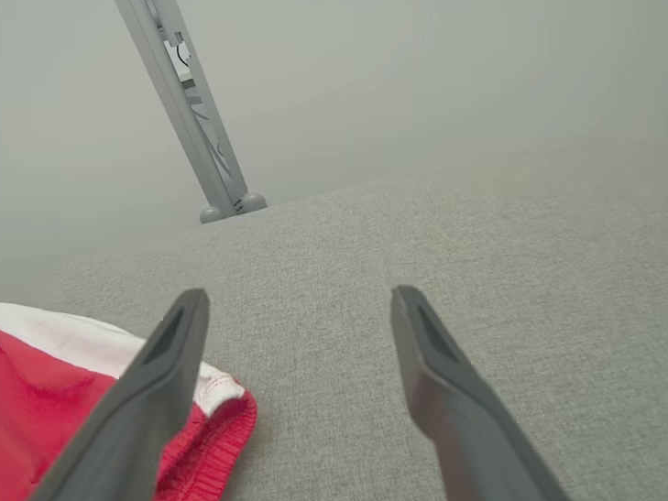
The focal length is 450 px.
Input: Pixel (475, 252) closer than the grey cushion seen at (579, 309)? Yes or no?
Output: no
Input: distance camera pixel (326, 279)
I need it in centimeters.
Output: About 31.1 cm.
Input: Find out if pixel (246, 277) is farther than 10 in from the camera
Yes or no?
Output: yes
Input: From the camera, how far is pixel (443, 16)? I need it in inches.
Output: Pixel (443, 16) sits about 25.2 in away.
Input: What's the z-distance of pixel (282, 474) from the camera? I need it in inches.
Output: 7.9 in or so.
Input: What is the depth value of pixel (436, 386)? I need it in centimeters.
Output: 8.3 cm, roughly.
